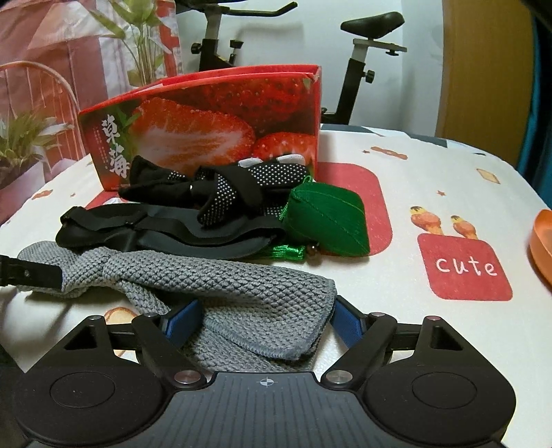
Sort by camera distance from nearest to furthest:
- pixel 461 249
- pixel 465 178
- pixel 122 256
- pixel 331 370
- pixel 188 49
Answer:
pixel 331 370 < pixel 122 256 < pixel 461 249 < pixel 465 178 < pixel 188 49

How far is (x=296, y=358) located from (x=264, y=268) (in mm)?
51

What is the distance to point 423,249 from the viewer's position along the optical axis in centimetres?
19.0

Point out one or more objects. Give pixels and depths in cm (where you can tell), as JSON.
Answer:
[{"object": "exercise bike", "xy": [362, 51], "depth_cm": 67.8}, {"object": "orange dish", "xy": [541, 241]}, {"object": "red strawberry box", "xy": [207, 131], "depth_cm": 23.3}, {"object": "black eye mask", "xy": [165, 234], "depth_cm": 19.0}, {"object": "green stuffed pouch", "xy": [327, 220], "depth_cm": 16.7}]

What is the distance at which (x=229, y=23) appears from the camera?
35.62 inches

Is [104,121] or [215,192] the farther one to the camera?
[104,121]

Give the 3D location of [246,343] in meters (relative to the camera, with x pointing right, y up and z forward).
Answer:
(-0.009, -0.053, 0.125)

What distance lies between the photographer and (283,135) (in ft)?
0.730

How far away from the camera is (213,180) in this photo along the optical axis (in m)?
0.232

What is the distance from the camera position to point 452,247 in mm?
187

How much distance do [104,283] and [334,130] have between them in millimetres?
463

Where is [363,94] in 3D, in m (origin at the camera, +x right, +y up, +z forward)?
(0.463, 0.684, 1.005)

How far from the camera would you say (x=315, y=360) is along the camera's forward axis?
12.9 cm

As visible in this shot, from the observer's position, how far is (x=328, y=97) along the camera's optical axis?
3.429ft

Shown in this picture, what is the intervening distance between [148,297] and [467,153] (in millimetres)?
558

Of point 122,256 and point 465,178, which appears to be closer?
point 122,256

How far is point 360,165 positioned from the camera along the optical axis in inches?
12.29

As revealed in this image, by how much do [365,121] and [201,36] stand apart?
904 mm
